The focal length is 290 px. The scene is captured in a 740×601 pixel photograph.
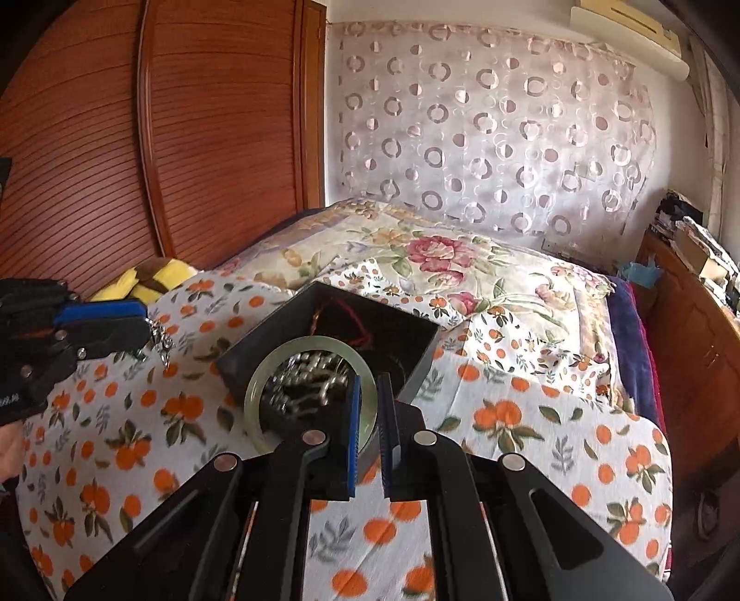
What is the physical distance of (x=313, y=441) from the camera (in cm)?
7.5

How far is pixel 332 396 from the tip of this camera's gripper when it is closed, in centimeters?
7.3

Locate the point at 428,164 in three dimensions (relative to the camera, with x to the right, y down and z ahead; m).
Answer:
(0.411, -1.019, 1.751)

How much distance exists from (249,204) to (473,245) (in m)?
0.912

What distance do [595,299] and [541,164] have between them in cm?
107.2

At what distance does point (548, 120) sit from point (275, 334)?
193.4 centimetres

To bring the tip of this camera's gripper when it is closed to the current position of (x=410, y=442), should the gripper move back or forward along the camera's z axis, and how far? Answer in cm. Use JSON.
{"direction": "back", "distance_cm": 5.2}

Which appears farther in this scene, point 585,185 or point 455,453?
point 585,185

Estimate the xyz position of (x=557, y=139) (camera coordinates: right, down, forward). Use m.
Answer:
(1.168, -1.066, 1.233)

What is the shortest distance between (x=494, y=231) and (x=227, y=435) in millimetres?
1994

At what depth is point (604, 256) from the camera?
4.704ft

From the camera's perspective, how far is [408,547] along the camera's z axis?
0.133 meters

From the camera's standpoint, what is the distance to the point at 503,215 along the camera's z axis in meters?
1.703

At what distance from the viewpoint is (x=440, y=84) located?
4.499ft

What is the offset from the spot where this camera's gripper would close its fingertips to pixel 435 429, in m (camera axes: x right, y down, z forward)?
(0.052, 0.055, 0.077)

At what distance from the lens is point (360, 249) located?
1.015 m

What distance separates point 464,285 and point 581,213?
132.6 centimetres

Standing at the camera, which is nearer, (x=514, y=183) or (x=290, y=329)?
(x=290, y=329)

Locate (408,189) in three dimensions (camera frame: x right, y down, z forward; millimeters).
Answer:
(288, -886, 1923)

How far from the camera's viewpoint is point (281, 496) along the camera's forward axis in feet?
0.176

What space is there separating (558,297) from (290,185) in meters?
1.182

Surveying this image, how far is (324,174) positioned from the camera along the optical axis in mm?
2139

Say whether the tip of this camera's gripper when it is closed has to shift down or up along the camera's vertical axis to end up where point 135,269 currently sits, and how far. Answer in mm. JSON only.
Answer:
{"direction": "up", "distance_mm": 125}

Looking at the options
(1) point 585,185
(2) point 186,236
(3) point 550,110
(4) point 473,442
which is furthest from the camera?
(1) point 585,185

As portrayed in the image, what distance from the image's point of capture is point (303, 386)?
0.221m

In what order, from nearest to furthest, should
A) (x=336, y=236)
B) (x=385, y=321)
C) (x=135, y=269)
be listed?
(x=385, y=321), (x=135, y=269), (x=336, y=236)

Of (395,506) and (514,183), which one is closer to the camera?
(395,506)
